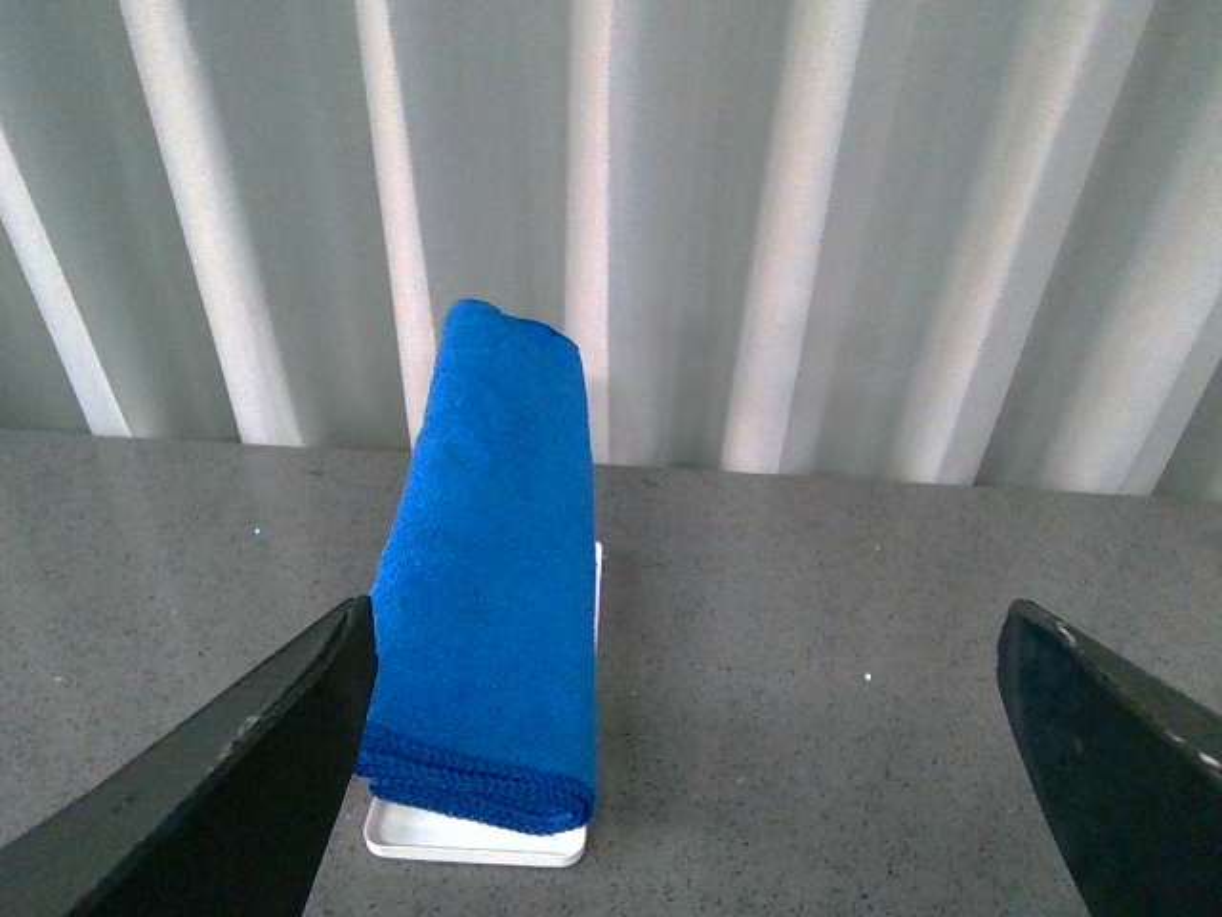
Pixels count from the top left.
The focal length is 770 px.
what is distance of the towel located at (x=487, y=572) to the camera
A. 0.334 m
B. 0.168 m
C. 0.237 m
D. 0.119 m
A. 0.334 m
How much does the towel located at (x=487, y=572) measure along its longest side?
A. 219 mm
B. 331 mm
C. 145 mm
B. 331 mm
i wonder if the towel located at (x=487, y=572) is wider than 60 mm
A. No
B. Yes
B. Yes
